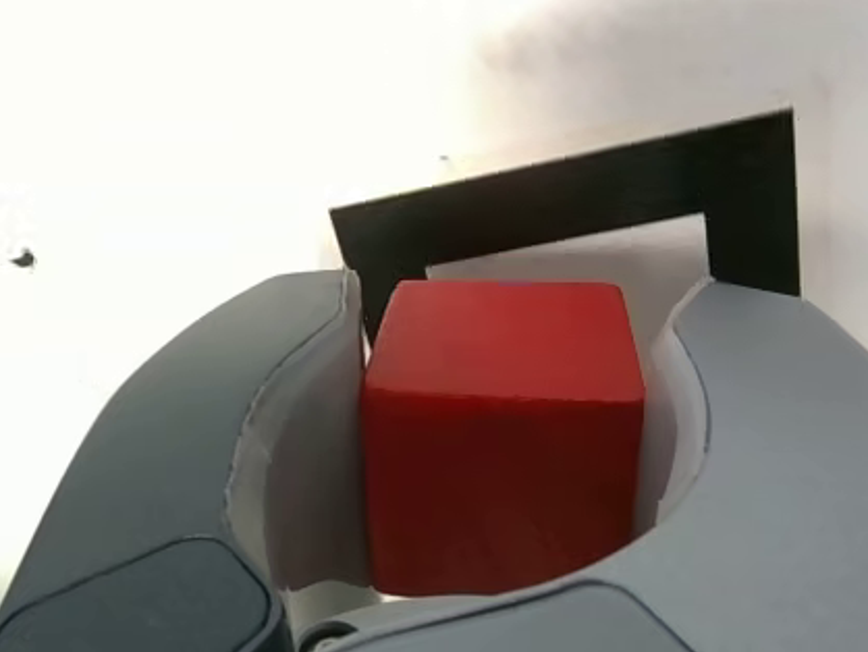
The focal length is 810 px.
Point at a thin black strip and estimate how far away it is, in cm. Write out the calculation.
Pixel: (727, 171)
Edge pixels: (340, 249), (797, 202)
Size in pixels = √((797 - 340)² + (249 - 202)²) = 459 px
Actual size ≈ 9.8 cm
Depth = focal length · actual size / size in pixels = 810 · 9.8 / 459 = 17.3 cm
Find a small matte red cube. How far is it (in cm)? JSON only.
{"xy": [501, 393], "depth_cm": 11.2}
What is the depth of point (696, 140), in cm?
16.5
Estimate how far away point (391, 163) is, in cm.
17.7
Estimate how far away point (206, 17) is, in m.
0.169
